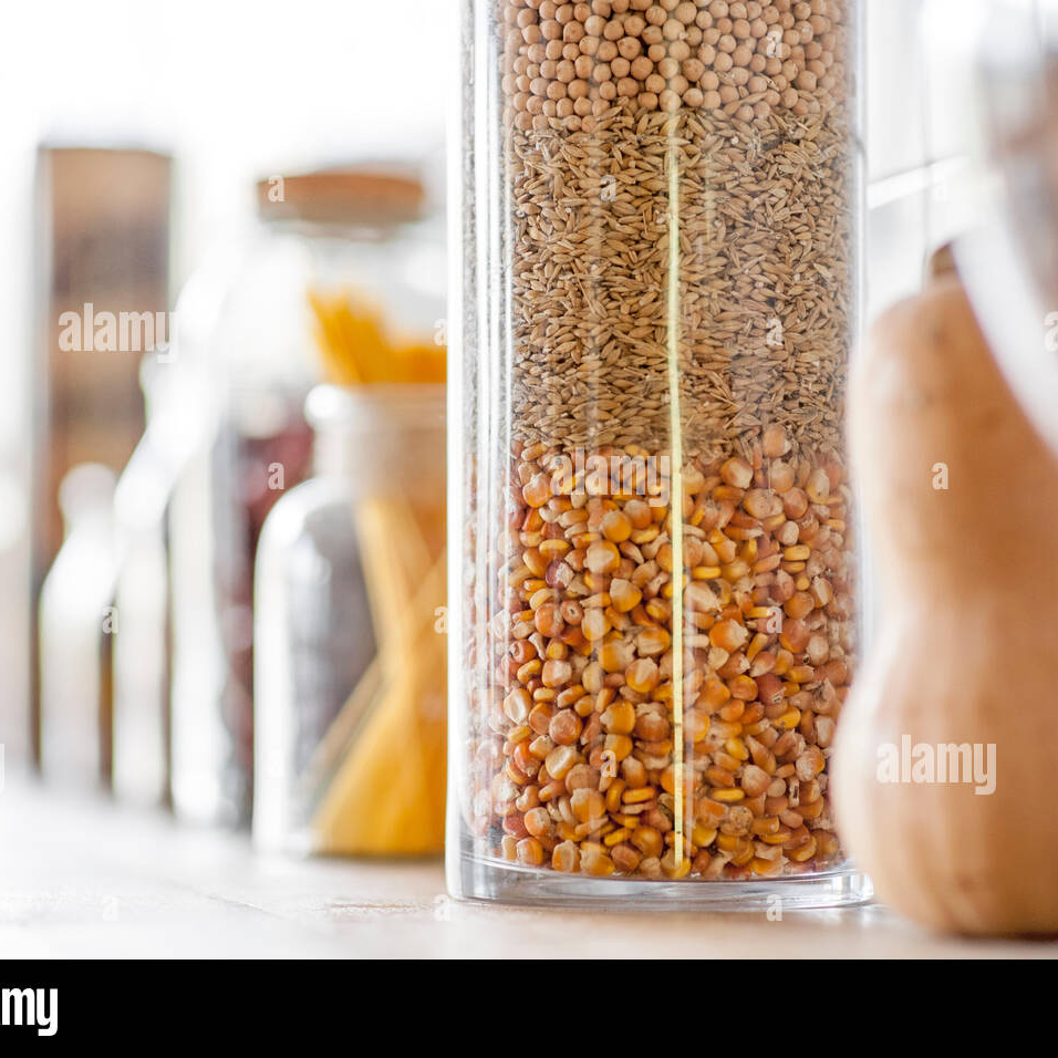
Depth of the glass jar with cork lid at (269,435) minus depth of the jar base at (652,890)?
A) 37.9 centimetres
B) 18.4 centimetres
Answer: A
Determine whether the butternut squash or the cork stopper is closer to the camera.
A) the cork stopper
B) the butternut squash
Answer: B
The surface at (576,781) is how far from the camera?
A) 78.7 centimetres
B) 54.4 centimetres
Answer: A
